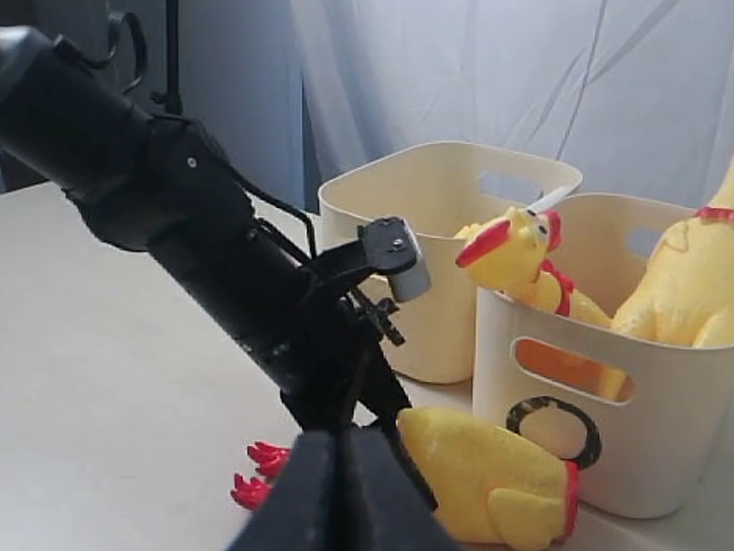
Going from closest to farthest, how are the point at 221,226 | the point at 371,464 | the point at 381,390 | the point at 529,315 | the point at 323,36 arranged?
the point at 371,464 → the point at 221,226 → the point at 381,390 → the point at 529,315 → the point at 323,36

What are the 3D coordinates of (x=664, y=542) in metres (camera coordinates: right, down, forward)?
(0.195, 0.176, 0.519)

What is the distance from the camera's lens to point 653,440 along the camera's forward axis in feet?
1.626

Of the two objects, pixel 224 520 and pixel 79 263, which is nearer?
pixel 224 520

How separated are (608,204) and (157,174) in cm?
44.7

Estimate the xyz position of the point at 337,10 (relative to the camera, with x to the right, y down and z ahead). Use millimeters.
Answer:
(-44, -389, 1135)

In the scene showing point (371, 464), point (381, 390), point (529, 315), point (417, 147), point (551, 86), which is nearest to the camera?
point (371, 464)

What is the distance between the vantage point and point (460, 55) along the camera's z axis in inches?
39.04

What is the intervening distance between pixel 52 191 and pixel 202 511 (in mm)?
687

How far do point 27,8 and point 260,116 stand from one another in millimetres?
759

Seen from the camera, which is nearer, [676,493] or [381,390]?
[381,390]

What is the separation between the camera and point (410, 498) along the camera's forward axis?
0.305 feet

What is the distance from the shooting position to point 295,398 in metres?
0.435

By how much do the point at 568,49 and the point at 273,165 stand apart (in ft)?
2.331

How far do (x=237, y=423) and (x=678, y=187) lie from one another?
55.7cm

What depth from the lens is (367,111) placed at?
117.3 cm

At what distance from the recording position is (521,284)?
446mm

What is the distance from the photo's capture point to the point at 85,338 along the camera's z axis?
28.20 inches

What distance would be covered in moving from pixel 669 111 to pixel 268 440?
56.1cm

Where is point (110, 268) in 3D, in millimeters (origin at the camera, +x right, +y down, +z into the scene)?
(-286, -8, 852)

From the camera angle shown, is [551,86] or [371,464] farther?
[551,86]

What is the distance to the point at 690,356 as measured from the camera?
46.1cm

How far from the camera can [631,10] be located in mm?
834
